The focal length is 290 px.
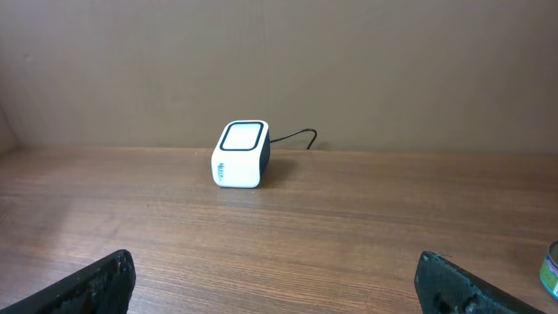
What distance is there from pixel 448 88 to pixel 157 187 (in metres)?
0.578

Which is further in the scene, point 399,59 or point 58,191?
point 58,191

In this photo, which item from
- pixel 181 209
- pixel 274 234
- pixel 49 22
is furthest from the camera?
pixel 49 22

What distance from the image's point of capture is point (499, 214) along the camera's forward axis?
1.292ft

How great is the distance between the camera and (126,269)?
0.296 ft

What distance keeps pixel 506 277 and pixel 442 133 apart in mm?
337

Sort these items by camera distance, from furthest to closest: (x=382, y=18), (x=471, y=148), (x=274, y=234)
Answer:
(x=471, y=148) > (x=382, y=18) > (x=274, y=234)

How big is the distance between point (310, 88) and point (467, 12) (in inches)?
11.61

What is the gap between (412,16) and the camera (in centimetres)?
50.8

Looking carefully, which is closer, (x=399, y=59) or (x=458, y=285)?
(x=458, y=285)

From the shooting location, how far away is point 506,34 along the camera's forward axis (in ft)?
1.597

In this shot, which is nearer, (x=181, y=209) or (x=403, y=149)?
(x=181, y=209)

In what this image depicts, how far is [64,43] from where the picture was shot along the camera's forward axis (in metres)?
0.698

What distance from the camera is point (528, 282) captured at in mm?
298

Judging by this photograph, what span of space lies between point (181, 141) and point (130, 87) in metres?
0.179

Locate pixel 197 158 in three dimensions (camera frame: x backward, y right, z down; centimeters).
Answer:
(-65.9, -18.4, 0.4)

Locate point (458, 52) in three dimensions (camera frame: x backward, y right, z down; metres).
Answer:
(-0.514, 0.317, -0.184)

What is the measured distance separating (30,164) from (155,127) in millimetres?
332

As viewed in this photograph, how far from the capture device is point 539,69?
1.628 feet

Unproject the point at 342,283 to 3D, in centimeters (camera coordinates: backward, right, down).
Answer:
(-31.6, 6.9, 13.8)

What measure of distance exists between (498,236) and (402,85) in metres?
0.311

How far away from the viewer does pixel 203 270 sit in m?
0.352

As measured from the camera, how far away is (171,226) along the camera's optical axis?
1.435 feet
